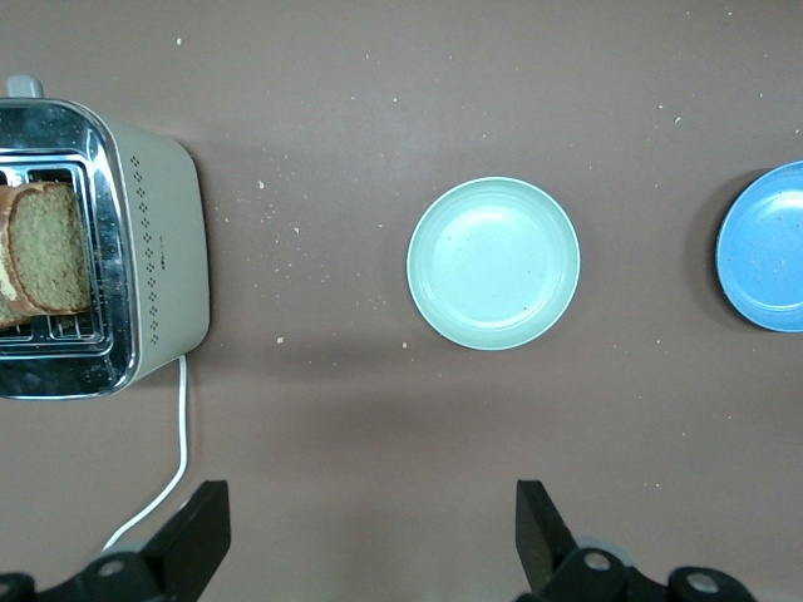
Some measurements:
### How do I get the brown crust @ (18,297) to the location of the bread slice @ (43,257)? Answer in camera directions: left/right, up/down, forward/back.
0.4 inches right, then 1.2 inches up, then 0.5 inches forward.

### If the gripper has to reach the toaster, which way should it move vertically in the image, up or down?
Up.

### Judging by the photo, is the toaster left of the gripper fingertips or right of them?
Left.

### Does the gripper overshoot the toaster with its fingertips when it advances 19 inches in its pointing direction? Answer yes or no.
Yes.

